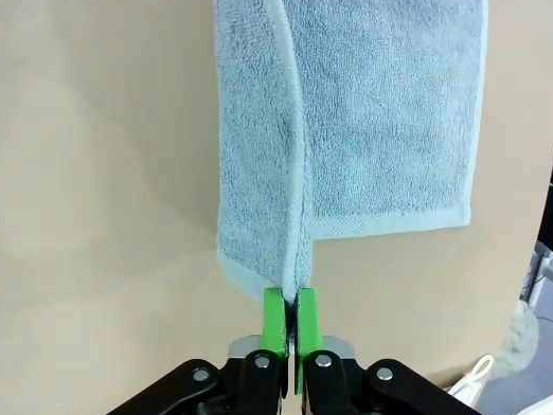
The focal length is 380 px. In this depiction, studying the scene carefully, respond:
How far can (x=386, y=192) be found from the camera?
28.4cm

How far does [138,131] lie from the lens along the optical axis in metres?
0.238

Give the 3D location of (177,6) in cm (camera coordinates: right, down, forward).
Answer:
(-6.3, -12.8, 21.6)

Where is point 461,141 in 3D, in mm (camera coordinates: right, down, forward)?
(148, -54, 281)

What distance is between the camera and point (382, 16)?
0.239 m

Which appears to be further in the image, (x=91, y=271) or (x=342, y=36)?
(x=91, y=271)

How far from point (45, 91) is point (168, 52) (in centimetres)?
8.9

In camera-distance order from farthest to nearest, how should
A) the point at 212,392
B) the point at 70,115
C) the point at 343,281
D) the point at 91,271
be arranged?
the point at 343,281 > the point at 91,271 > the point at 70,115 > the point at 212,392

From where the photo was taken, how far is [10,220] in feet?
0.780

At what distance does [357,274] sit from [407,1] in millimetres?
216

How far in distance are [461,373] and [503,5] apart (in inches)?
15.32

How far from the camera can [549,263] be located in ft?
4.862

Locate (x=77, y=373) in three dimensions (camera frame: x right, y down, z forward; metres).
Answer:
(-0.179, 0.148, 0.290)

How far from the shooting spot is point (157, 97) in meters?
0.233

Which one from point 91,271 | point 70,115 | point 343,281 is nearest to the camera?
point 70,115

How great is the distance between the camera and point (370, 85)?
25.4cm

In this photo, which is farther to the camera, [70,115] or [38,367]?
[38,367]

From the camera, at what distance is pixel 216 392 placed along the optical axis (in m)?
0.097

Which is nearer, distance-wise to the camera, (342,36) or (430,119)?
(342,36)

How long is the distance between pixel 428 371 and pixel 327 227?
22.2 cm

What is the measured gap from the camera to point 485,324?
0.362m

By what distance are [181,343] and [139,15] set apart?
0.819 ft

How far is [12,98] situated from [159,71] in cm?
10.8
